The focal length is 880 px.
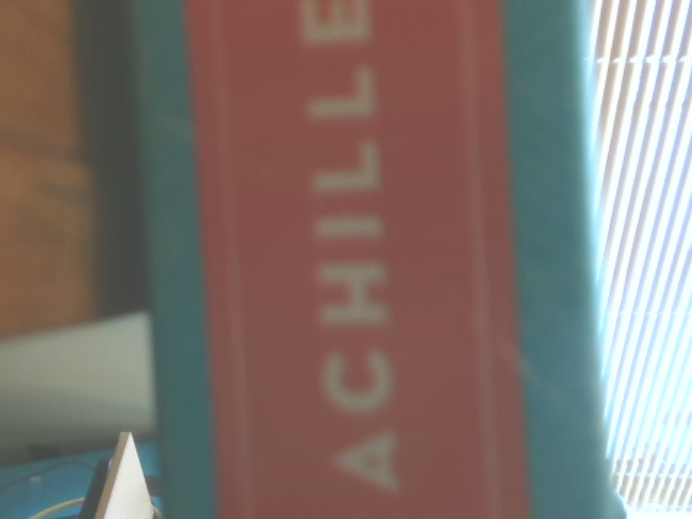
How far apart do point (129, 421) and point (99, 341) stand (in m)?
0.31

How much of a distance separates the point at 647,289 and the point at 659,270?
0.185 feet

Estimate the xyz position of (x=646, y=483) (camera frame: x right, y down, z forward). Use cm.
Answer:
(77.7, 58.3, 234.2)

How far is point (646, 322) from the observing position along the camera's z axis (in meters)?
1.91

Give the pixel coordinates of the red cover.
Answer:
(360,289)

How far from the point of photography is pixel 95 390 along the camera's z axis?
2.14 m

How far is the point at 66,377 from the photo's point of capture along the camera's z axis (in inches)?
83.05

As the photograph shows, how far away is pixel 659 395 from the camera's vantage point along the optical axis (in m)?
2.09

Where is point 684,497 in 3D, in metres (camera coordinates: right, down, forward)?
(0.885, 0.628, 2.374)

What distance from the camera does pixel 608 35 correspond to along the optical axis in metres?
1.38

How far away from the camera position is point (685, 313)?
188.7 cm

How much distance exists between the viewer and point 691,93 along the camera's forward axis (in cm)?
146.3

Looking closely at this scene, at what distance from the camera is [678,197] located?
1.64 metres
